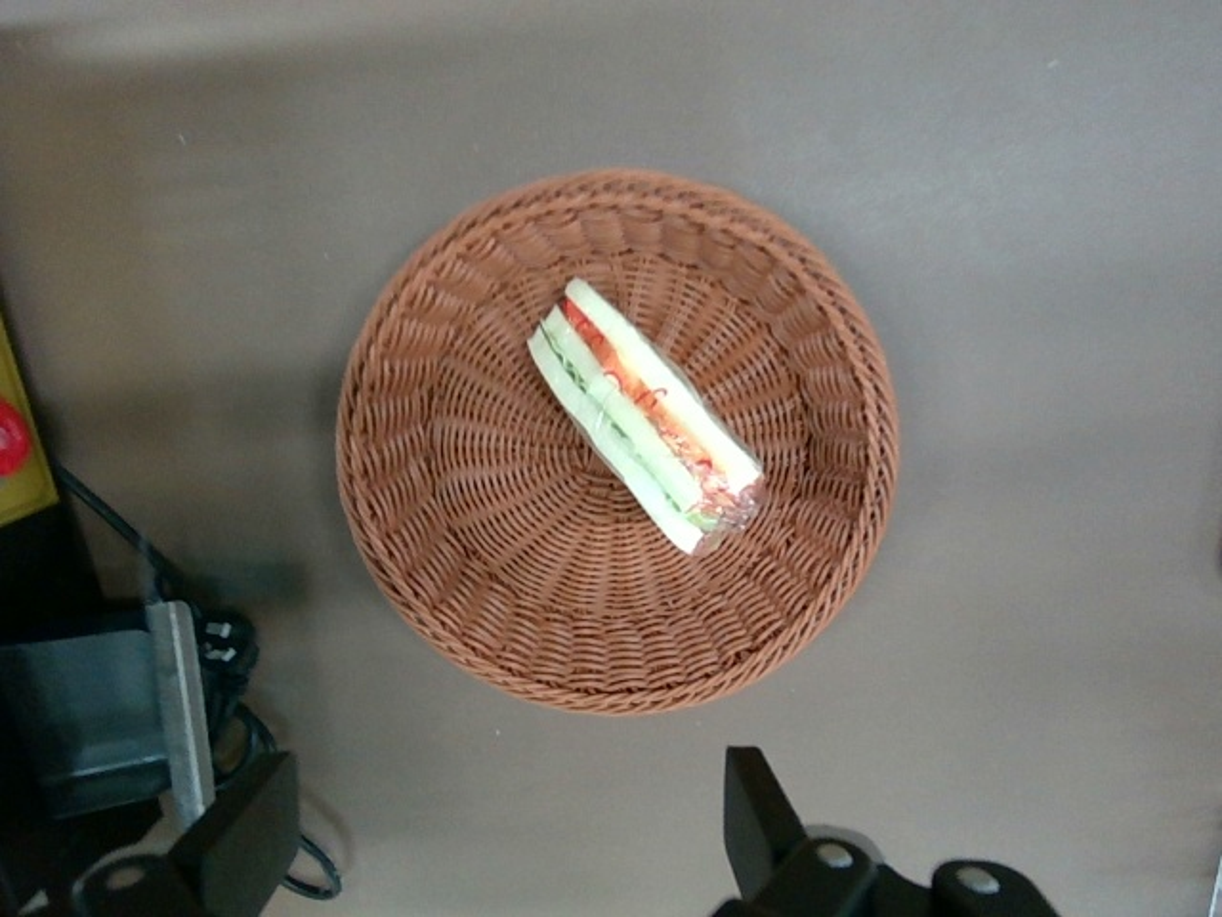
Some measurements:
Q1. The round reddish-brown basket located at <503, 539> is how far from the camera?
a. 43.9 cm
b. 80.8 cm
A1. a.

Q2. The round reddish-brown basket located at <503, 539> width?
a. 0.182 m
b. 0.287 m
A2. b.

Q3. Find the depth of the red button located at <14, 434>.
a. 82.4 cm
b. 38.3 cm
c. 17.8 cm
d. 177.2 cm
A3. b.

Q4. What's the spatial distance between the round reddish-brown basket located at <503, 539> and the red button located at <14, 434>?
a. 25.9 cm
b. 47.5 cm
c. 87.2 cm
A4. a.

